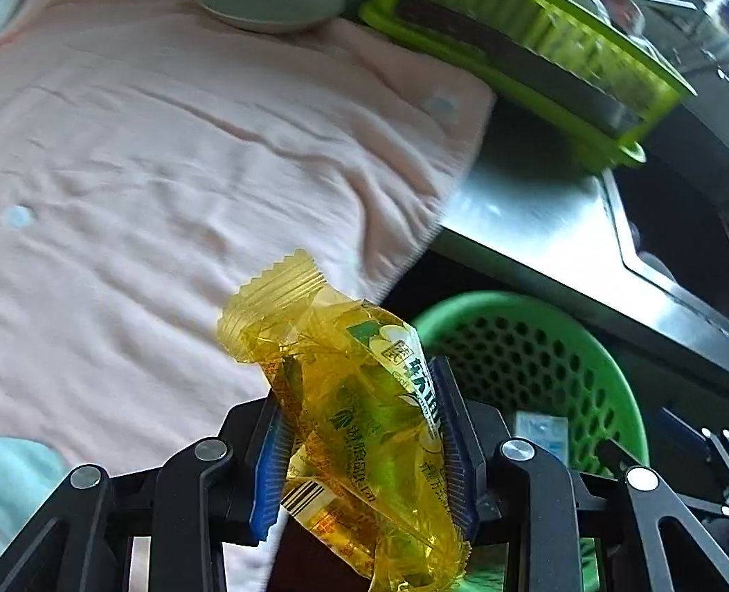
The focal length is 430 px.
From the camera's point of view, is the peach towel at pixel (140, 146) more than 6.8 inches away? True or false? True
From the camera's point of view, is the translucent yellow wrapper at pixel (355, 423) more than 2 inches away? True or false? True
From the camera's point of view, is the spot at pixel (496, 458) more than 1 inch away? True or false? True
